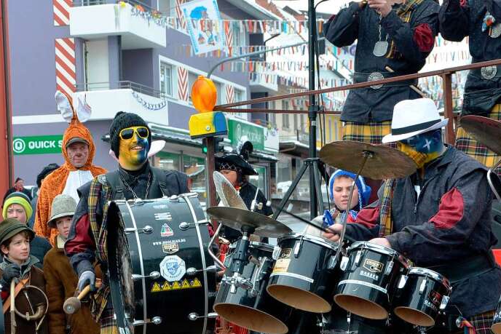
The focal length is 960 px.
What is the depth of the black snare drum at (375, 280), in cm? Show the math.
Endpoints: (380, 245), (355, 315)
True span ≈ 30.8 cm
Span in pixels = √((380 − 355)² + (315 − 245)²) = 74 px
Depth = focal length × true span ÷ span in pixels = 960 × 30.8 ÷ 74 = 399.6 cm
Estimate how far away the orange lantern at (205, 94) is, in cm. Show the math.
Endpoints: (204, 75), (204, 112)
True span ≈ 27.7 cm
Span in pixels = 112 − 75 = 37 px
Depth = focal length × true span ÷ span in pixels = 960 × 27.7 ÷ 37 = 718.7 cm
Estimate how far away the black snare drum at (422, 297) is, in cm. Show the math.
Endpoints: (429, 269), (416, 326)
True span ≈ 24.5 cm
Span in pixels = √((429 − 416)² + (326 − 269)²) = 58 px
Depth = focal length × true span ÷ span in pixels = 960 × 24.5 ÷ 58 = 405.5 cm
